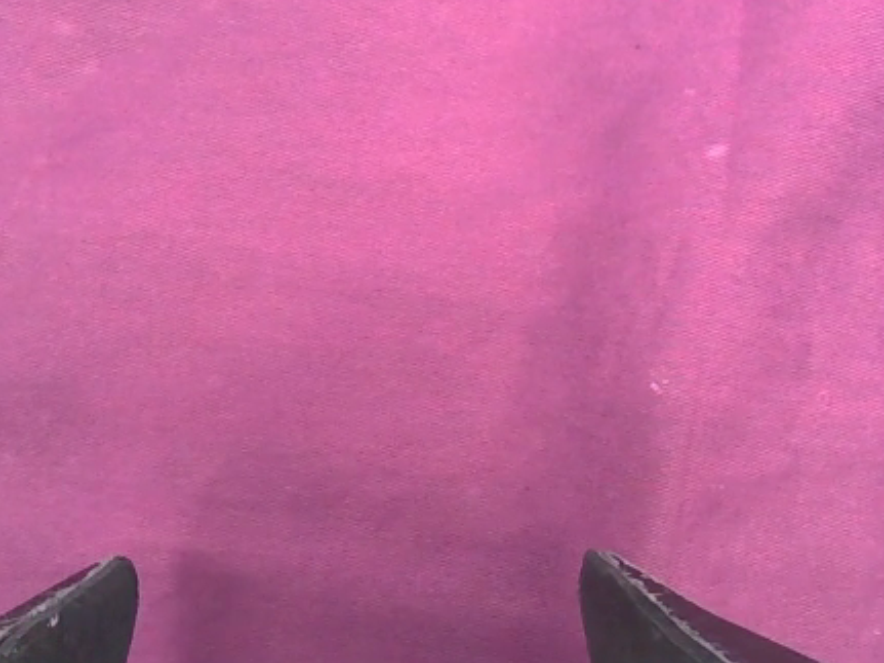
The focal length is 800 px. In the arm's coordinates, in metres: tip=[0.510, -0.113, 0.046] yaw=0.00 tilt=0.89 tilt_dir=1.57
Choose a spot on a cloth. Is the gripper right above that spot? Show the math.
Cloth: at (341, 280)
Where the gripper would land: (363, 553)
Offset right in the picture ≈ -0.005 m
Offset up in the picture ≈ 0.060 m
Picture right, in the arm's axes = (cos(yaw), sin(yaw)) = (cos(0.00), sin(0.00)) = (1.000, 0.000)
Picture up, in the arm's axes = (-sin(yaw), cos(yaw)) = (0.000, 1.000)
Move = offset right * picture right + offset up * picture up = -0.005 * (1.000, 0.000) + 0.060 * (0.000, 1.000) = (-0.005, 0.060) m
Goal = tip + move = (0.510, -0.113) + (-0.005, 0.060) = (0.505, -0.053) m
Distance to move = sqrt((-0.005)^2 + 0.060^2) = 0.060 m
Lined up (within 0.02 m)? 0.060 >= 0.02, so no
